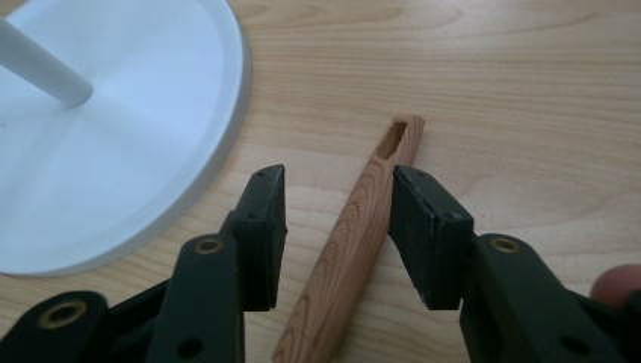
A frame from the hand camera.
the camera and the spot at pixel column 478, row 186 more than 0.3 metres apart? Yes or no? no
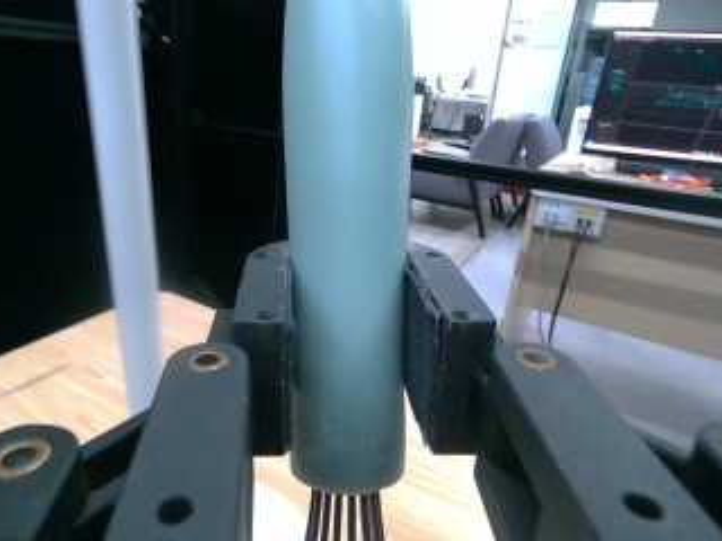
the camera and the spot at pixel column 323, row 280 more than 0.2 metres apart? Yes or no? no
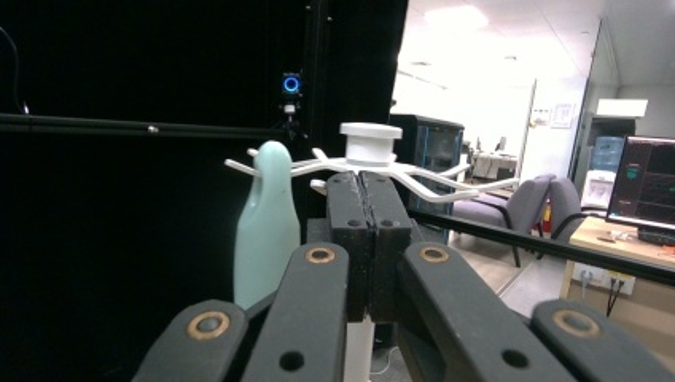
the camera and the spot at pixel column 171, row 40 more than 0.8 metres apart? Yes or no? yes
